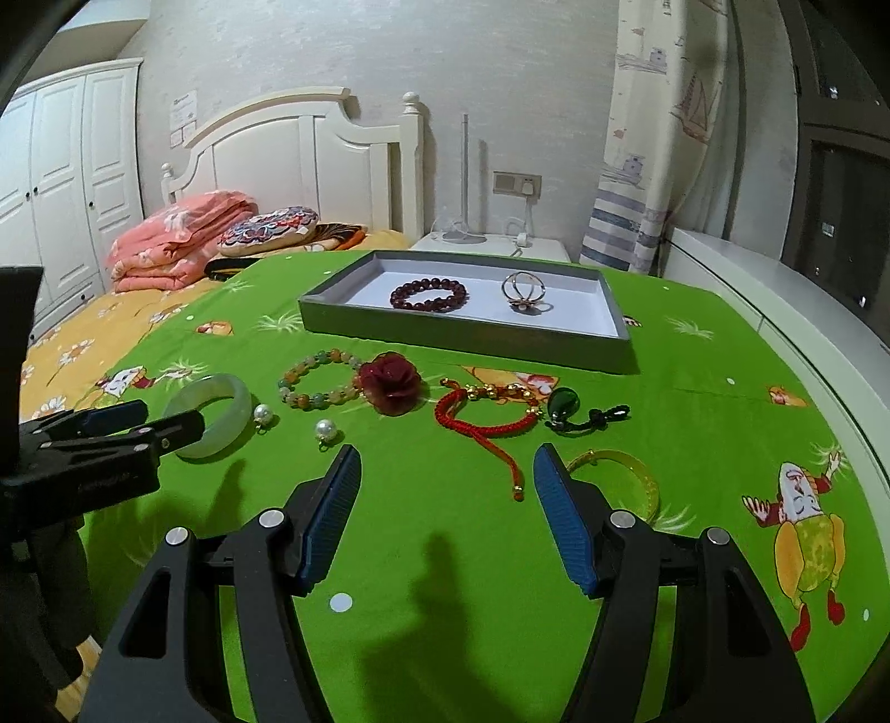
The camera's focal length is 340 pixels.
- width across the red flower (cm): 3.9
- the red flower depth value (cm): 22.0
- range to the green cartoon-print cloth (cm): 11.6
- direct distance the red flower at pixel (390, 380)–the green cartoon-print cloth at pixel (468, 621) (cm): 15.0
